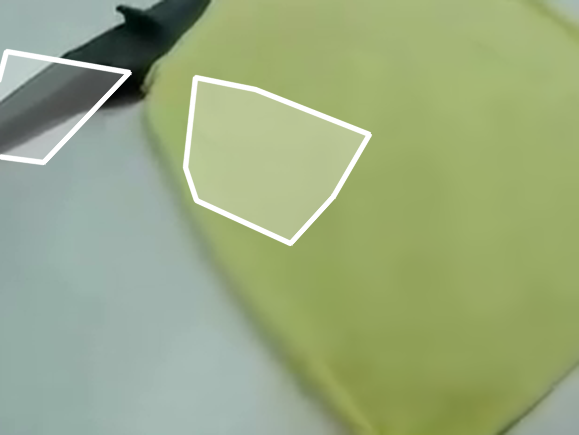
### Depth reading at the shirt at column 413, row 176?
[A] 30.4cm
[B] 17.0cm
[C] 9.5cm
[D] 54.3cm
[B]

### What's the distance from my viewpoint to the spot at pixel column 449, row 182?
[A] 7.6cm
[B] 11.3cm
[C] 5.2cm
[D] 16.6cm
[D]

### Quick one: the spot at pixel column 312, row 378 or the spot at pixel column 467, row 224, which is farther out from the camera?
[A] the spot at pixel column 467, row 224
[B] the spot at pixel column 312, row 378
[A]

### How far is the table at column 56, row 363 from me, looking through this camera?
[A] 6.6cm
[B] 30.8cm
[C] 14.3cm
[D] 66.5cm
[C]

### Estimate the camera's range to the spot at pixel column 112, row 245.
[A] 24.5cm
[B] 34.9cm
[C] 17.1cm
[C]

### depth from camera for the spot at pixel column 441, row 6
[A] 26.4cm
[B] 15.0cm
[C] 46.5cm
[A]

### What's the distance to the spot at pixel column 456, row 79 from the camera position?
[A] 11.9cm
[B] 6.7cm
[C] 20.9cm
[C]

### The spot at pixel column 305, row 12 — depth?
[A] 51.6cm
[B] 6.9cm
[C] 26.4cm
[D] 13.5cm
[C]

